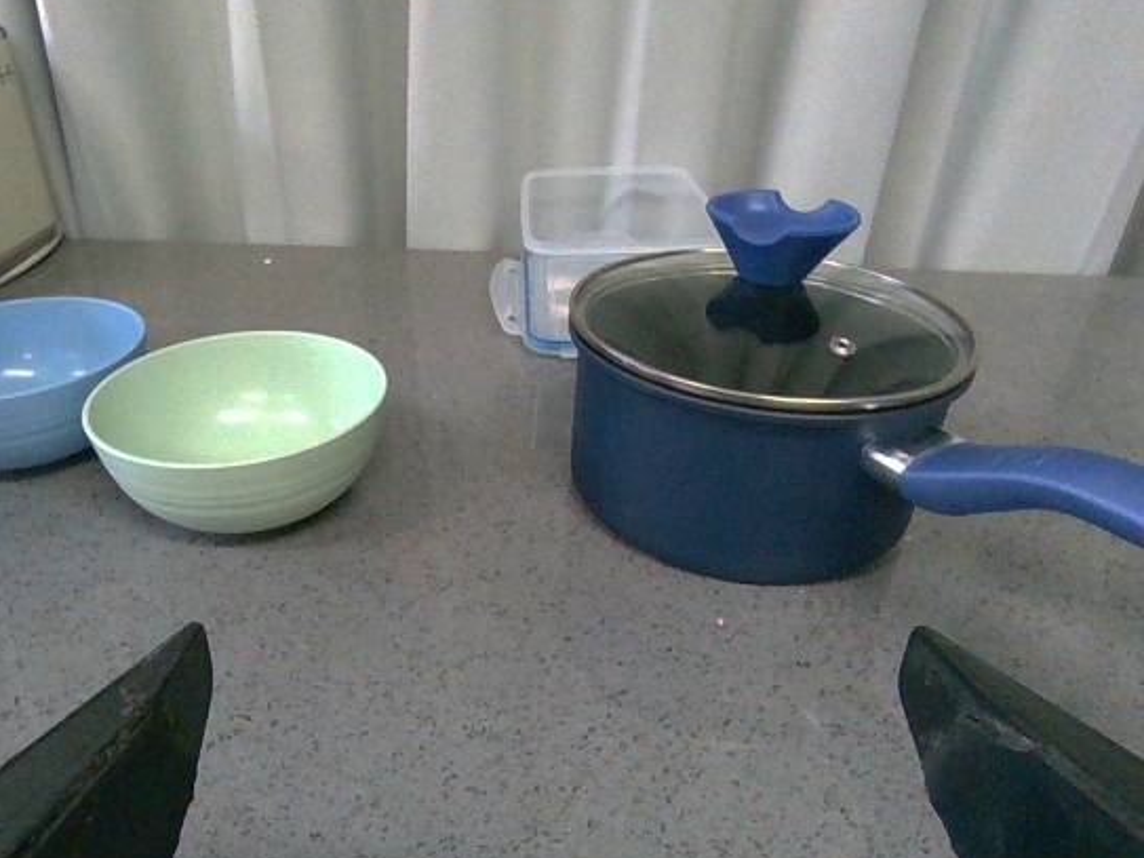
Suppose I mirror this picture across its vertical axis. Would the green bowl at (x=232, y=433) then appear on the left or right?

right

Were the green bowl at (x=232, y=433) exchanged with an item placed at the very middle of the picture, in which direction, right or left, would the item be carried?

left

